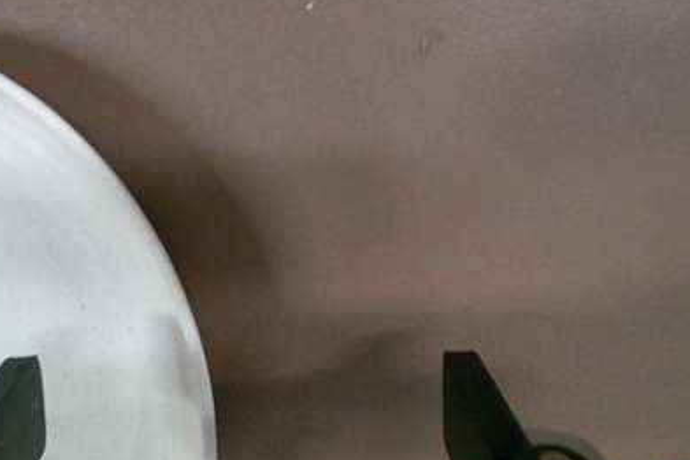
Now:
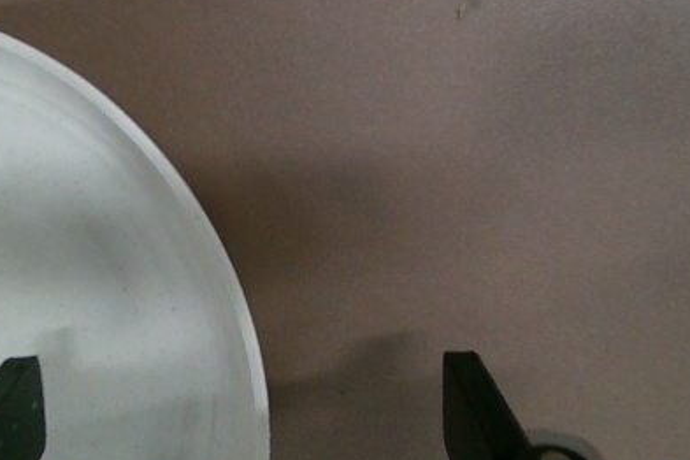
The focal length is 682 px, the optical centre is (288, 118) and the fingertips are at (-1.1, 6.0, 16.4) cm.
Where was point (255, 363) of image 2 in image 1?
[203, 375]
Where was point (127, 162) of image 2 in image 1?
[87, 184]
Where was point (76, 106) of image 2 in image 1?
[38, 126]
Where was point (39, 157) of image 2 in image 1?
[1, 174]
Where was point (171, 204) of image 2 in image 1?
[129, 228]
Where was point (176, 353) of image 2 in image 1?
[132, 371]
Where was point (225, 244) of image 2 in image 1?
[178, 270]
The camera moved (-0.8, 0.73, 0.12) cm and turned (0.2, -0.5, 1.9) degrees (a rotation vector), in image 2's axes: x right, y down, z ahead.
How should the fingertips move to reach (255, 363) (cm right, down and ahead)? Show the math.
Match in image 1: (203, 375)
Lens distortion: small
Without the rotation = (203, 375) rotated by (-0.2, 0.5, -1.9) degrees = (218, 380)
Parallax in x = 218 - 255 = -37 px
Pixels from centre = 218 - 288 = -70 px
Depth = (focal length * move right - pixels from centre * move ahead) / parallax = (682 * (-0.8) - (-70) * 0.12) / (-37) = (-545.6 - (-8.4)) / (-37) = -537.2 / (-37) = 14.5 cm
Right of the camera = (x - centre x) * depth / focal length = (255 - 288) * 14.5 / 682 = -0.7 cm
Down from the camera = (y - centre y) * depth / focal length = (363 - 118) * 14.5 / 682 = 5.2 cm
From the fingertips = (right, down, depth) - fingertips = (-0.7, 5.2, 14.5) - (-1.1, 6.0, 16.4) = (0.4, -0.8, -1.9) cm
Would closing now pinch that exact spot? yes
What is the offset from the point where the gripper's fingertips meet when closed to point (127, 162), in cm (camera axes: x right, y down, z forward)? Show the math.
Match in image 1: (87, 184)
Lens distortion: small
Without the rotation = (87, 184) rotated by (-0.2, 0.5, -1.9) degrees = (96, 193)
Parallax in x = 96 - 127 = -31 px
Pixels from centre = 96 - 288 = -192 px
Depth = (focal length * move right - pixels from centre * move ahead) / parallax = (682 * (-0.8) - (-192) * 0.12) / (-31) = (-545.6 - (-23.04)) / (-31) = -522.56 / (-31) = 16.9 cm
Right of the camera = (x - centre x) * depth / focal length = (127 - 288) * 16.9 / 682 = -4.0 cm
Down from the camera = (y - centre y) * depth / focal length = (162 - 118) * 16.9 / 682 = 1.1 cm
From the fingertips = (right, down, depth) - fingertips = (-4.0, 1.1, 16.9) - (-1.1, 6.0, 16.4) = (-2.9, -4.9, 0.5) cm
Would closing now pinch that exact spot? no
